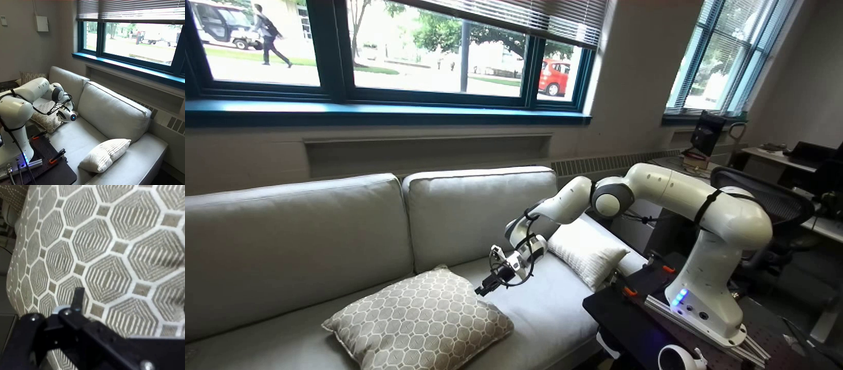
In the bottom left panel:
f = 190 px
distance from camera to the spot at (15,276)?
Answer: That's 32.0 cm.
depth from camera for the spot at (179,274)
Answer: It's about 16.4 cm away.
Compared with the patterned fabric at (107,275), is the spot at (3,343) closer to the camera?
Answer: No.
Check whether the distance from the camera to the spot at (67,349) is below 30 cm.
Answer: Yes.
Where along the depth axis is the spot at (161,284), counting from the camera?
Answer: 16.7 cm from the camera.
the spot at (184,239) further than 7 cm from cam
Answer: Yes.
